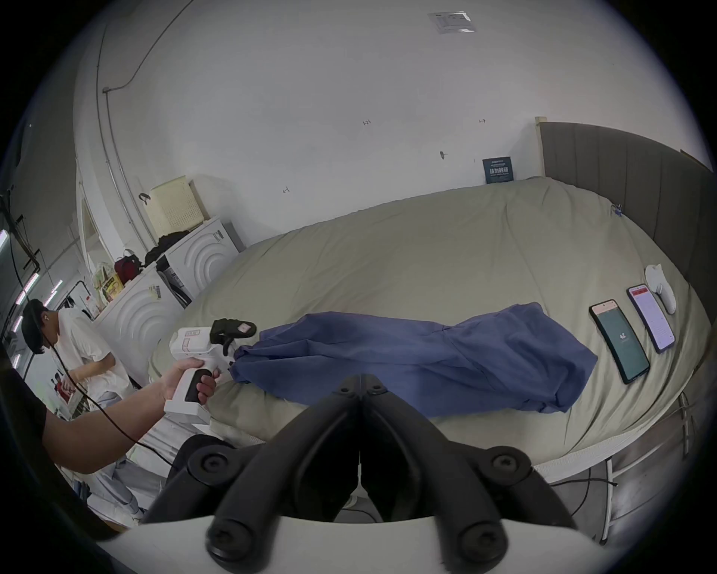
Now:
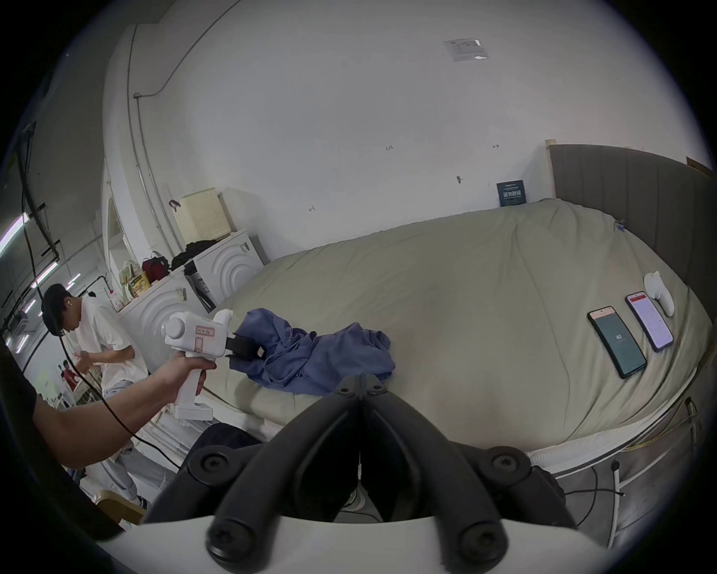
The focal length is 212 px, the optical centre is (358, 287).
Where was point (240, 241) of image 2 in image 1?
[213, 230]
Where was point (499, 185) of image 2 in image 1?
[485, 161]
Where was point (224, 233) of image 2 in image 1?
[197, 221]
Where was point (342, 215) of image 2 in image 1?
[318, 195]
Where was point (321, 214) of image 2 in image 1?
[296, 195]
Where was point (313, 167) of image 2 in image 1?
[286, 146]
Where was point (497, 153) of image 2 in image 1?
[483, 129]
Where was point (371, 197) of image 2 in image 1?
[349, 176]
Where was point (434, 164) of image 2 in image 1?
[415, 139]
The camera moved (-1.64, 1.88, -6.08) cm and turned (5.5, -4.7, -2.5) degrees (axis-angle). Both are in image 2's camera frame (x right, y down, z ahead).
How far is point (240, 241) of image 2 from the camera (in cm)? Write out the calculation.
In image 1: (213, 230)
Lens distortion: too large to triangulate
Depth by eye ≈ 147.8 cm
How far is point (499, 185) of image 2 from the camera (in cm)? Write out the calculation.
In image 1: (485, 161)
Lens distortion: too large to triangulate
Depth by eye ≈ 95.9 cm
